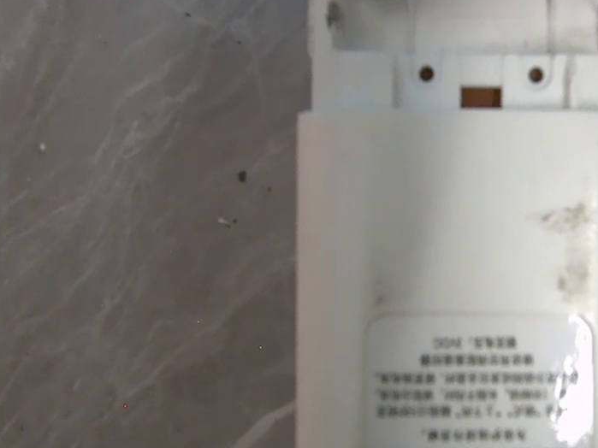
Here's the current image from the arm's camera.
- Which one's nearer, the spot at (x=454, y=96) or the spot at (x=82, y=28)?
- The spot at (x=454, y=96).
- Which one's nearer, the spot at (x=33, y=211) or the spot at (x=569, y=102)?
- The spot at (x=569, y=102).
- Which one's nearer, the spot at (x=506, y=245) or the spot at (x=41, y=425)?
- The spot at (x=506, y=245).
- I need the actual distance from the spot at (x=420, y=282) to the spot at (x=82, y=28), not the on-screen one.
- 10.6 cm.
- I'd like the distance from the camera to the spot at (x=420, y=282).
- 8.0 cm.
